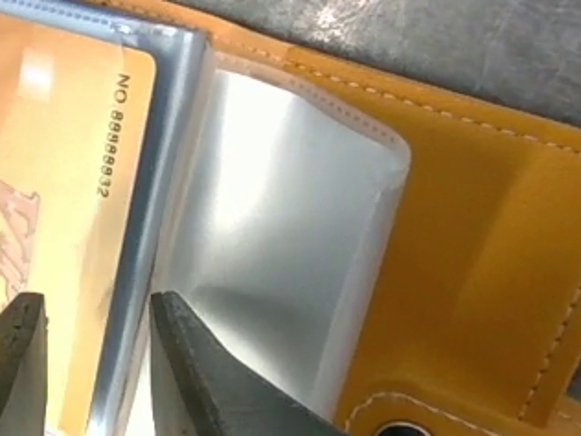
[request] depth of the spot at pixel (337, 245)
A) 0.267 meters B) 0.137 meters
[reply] B
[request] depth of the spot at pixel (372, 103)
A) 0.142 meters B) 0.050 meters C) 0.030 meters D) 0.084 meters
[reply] A
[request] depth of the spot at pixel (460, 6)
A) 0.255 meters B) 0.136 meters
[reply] B
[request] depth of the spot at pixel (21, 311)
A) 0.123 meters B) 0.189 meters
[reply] A
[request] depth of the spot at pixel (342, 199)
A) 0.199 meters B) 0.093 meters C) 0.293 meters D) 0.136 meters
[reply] D
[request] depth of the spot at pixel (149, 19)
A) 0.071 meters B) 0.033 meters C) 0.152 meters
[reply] C
